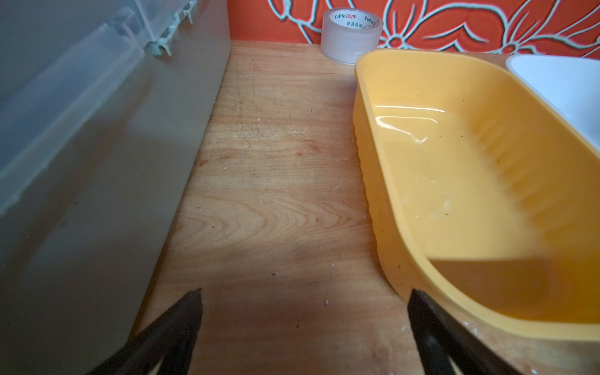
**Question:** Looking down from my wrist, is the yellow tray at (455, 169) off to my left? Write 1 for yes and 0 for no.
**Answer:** 0

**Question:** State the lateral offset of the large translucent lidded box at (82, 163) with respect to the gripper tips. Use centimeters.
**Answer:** Left by 8.9cm

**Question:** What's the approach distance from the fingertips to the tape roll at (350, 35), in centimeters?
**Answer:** 31.2cm

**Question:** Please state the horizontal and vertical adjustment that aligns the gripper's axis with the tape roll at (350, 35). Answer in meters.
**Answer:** Right by 0.071m; up by 0.129m

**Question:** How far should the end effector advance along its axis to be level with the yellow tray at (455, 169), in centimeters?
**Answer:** 13.7cm

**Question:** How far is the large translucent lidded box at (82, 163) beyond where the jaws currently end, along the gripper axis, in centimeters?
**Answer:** 1.6cm

